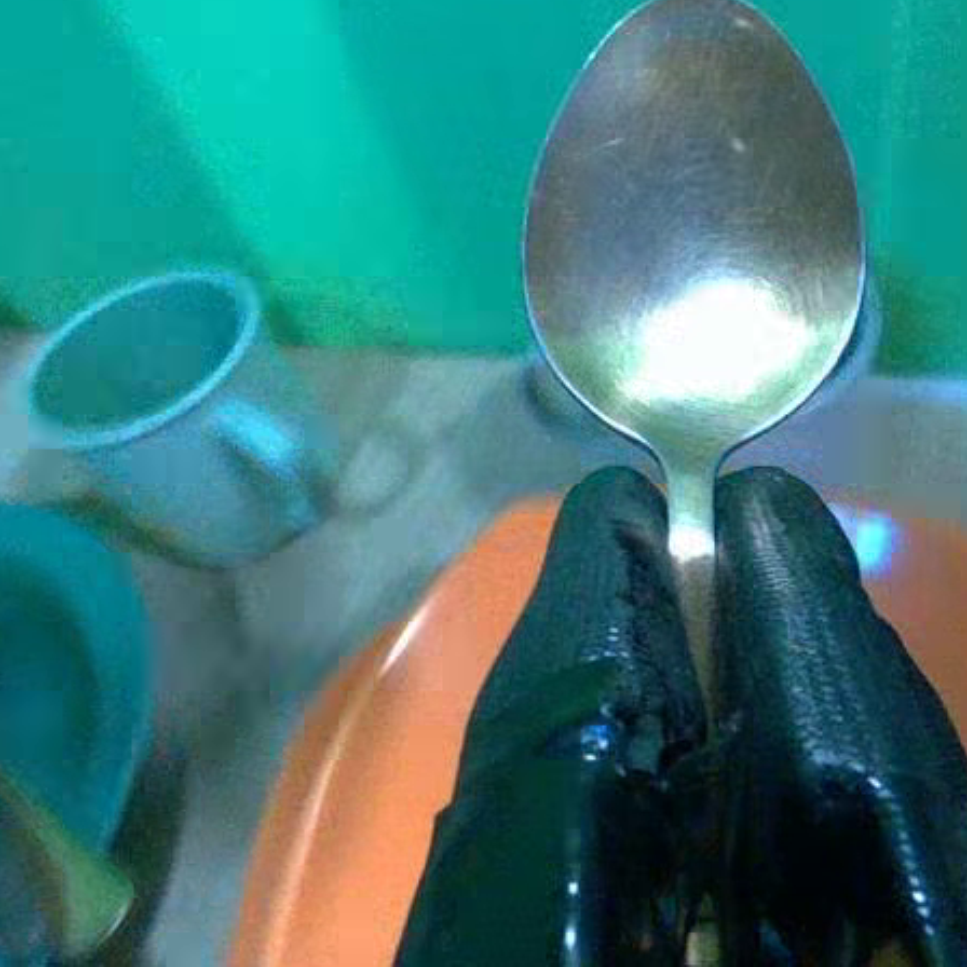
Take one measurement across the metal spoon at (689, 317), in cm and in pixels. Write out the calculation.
Physical size ~ 4.4 cm
Edges: (561, 384), (862, 228)
Size in the image = sqrt((862 - 561)**2 + (384 - 228)**2) = 339 px
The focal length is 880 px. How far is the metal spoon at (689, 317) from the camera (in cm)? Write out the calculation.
Distance from the camera = focal length * physical size / size in the image = 880 * 4.4 / 339 = 11.4 cm
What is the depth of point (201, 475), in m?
0.274
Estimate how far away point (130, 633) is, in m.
0.271
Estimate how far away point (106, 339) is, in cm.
30.3
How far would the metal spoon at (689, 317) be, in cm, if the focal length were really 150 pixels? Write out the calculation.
Distance from the camera = focal length * physical size / size in the image = 150 * 4.4 / 339 = 1.9 cm
